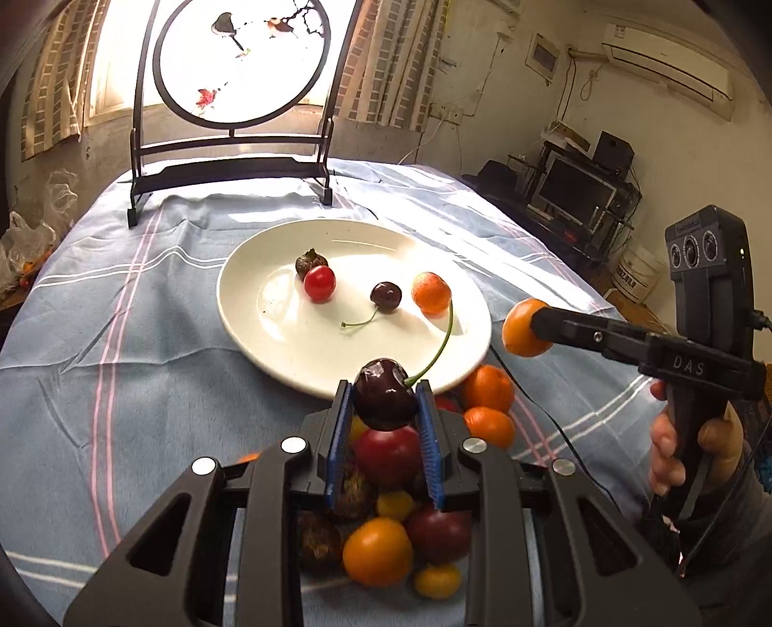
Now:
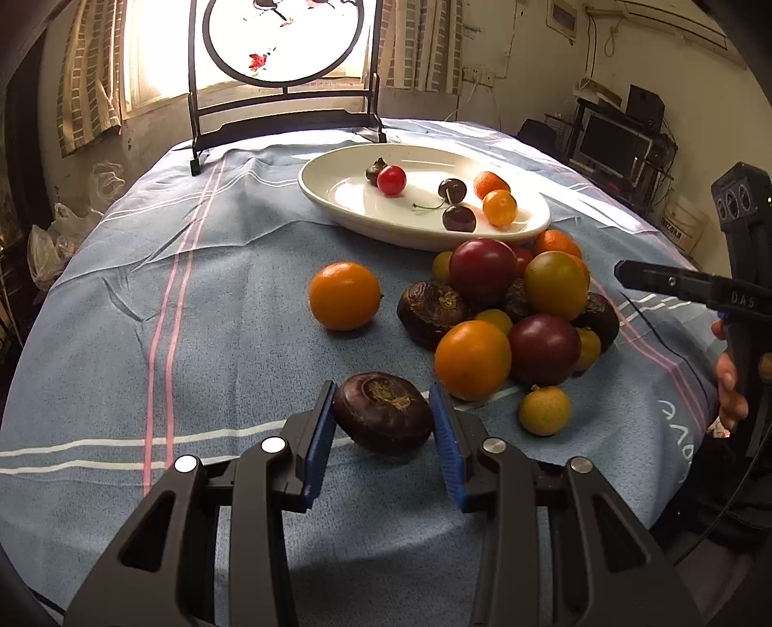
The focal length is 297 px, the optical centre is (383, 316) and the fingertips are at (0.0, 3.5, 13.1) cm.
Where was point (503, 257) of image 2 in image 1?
[413, 452]
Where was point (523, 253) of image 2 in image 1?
[448, 404]
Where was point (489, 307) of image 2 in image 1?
[395, 490]
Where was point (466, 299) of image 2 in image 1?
[373, 484]
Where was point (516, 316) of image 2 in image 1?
[425, 490]
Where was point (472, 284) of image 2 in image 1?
[379, 476]
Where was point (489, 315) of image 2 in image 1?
[394, 503]
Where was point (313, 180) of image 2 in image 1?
[236, 279]
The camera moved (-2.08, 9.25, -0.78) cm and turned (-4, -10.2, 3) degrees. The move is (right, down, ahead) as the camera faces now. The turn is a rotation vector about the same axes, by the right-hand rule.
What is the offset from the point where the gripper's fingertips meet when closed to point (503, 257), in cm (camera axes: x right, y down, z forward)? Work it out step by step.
Same point in image 1: (413, 452)
Lens distortion: too large to triangulate
Depth by eye ≈ 15.2 cm
Right of the camera ≈ 6.6 cm
Down from the camera ≈ -3.3 cm
Offset = (right, down, depth) − fingertips = (6.6, -3.3, 15.2) − (0.0, 3.5, 13.1) = (6.6, -6.8, 2.1) cm
If I closed now, would that point be between the fingertips? no
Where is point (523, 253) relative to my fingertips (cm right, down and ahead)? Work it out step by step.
Same point in image 1: (448, 404)
Lens distortion: too large to triangulate
Depth by eye ≈ 19.8 cm
Right of the camera ≈ 10.3 cm
Down from the camera ≈ -4.6 cm
Offset = (right, down, depth) − fingertips = (10.3, -4.6, 19.8) − (0.0, 3.5, 13.1) = (10.3, -8.1, 6.7) cm
If I closed now, would that point be between the fingertips? no
